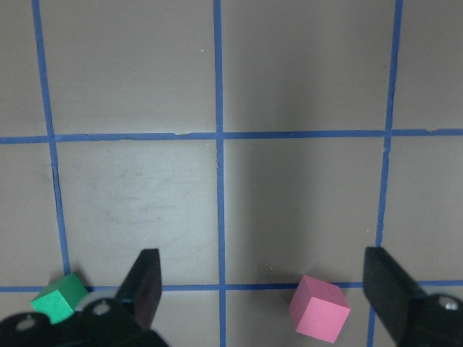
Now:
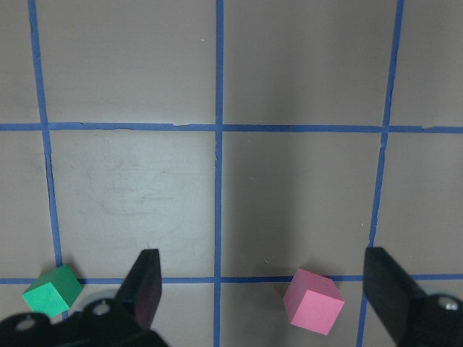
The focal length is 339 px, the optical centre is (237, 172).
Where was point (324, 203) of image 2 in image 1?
[328, 209]
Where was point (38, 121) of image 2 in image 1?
[45, 134]
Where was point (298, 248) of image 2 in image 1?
[302, 254]
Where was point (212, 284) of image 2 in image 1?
[217, 291]
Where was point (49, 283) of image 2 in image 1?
[57, 290]
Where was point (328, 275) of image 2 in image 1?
[334, 281]
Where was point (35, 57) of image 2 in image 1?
[41, 72]
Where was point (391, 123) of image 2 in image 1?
[393, 127]
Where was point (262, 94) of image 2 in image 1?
[262, 101]
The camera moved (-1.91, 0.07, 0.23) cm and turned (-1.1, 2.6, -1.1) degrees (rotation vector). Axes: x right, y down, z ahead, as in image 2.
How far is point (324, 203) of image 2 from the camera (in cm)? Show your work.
Match in image 1: (328, 209)
Lens distortion: small
Corrected for the turn = (328, 209) rotated by (1.1, -2.6, 1.1) degrees = (311, 204)
Shift in x = 311 - 324 = -13 px
Pixels from centre = 311 - 237 = 74 px
Depth = (focal length * move right - pixels from centre * move ahead) / shift = (339 * (-1.91) - 74 * 0.23) / (-13) = (-647.49 - 17.02) / (-13) = -664.51 / (-13) = 51.1 cm
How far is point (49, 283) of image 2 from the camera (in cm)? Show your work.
Match in image 1: (57, 290)
Lens distortion: small
Corrected for the turn = (57, 290) rotated by (1.1, -2.6, 1.1) degrees = (36, 282)
Shift in x = 36 - 49 = -13 px
Pixels from centre = 36 - 237 = -201 px
Depth = (focal length * move right - pixels from centre * move ahead) / shift = (339 * (-1.91) - (-201) * 0.23) / (-13) = (-647.49 - (-46.23)) / (-13) = -601.26 / (-13) = 46.3 cm
